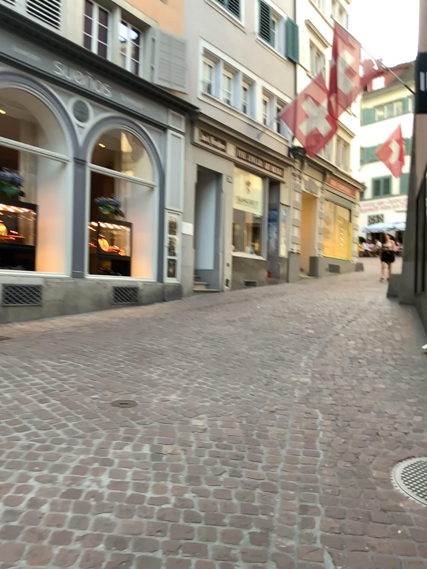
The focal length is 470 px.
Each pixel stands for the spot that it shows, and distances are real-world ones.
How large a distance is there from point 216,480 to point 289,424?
3.13 ft

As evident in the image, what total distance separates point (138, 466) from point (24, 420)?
920mm

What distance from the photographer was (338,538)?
6.66ft

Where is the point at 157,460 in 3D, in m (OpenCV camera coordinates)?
(-0.30, 1.00, 2.59)

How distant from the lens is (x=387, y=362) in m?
4.83

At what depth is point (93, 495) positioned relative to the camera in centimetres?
220

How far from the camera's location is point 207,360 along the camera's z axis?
4832 millimetres

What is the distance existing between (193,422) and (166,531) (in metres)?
1.18

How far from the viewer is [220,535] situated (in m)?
2.00

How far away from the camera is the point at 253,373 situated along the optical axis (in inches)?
175

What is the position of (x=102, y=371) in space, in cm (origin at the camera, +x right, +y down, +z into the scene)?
(-97, 82, 416)

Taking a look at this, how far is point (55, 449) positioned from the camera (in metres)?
2.62

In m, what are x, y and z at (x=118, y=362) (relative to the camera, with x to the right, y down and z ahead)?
(-0.90, 0.80, 4.48)

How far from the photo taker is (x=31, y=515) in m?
2.02

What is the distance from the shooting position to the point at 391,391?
3943 mm

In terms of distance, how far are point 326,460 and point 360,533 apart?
0.68 metres
